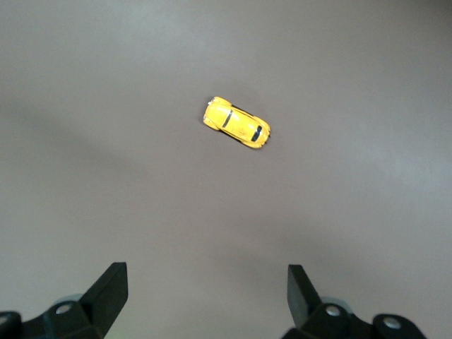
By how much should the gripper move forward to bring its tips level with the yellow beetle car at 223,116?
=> That'd be 259 millimeters.
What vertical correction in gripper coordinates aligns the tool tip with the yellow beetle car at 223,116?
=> Move the gripper 111 millimeters up.
